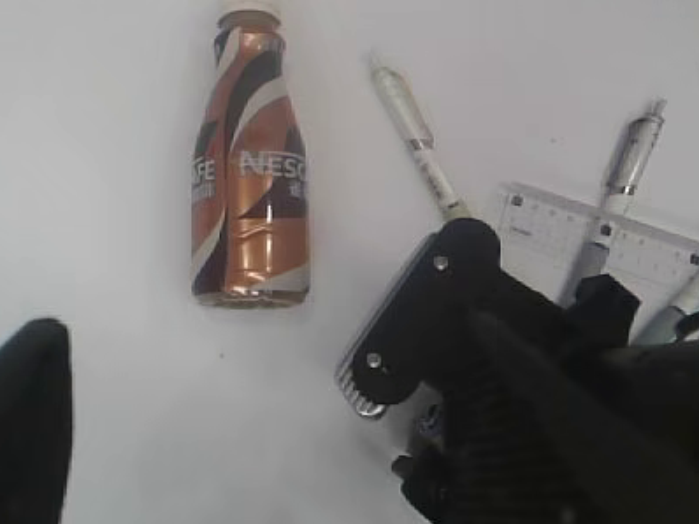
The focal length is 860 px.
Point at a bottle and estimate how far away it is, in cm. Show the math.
Location: (250, 157)
Opposite edges: (197, 145), (302, 145)
Apparent span = 302 - 197 = 105 px
True span ≈ 5.1 cm
Distance from the camera = focal length * true span / apparent span = 860 * 5.1 / 105 = 41.8 cm
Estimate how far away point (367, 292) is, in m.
0.455
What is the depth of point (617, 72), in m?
0.496
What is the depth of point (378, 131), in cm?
47.4
